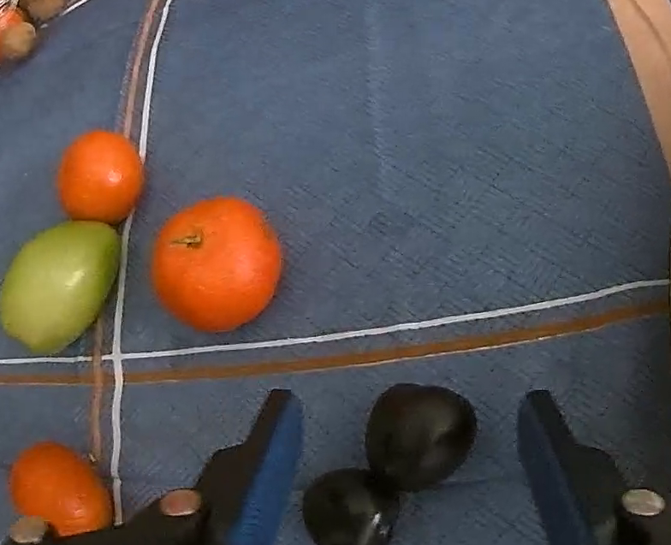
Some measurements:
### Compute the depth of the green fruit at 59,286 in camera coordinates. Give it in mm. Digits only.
159

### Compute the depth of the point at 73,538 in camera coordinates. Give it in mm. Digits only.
75

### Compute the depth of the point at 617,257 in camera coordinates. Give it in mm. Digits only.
134

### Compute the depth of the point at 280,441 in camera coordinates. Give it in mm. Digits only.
100

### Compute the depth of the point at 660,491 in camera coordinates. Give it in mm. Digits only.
110

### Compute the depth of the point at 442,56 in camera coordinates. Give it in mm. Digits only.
172

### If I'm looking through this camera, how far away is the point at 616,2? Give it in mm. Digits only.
155

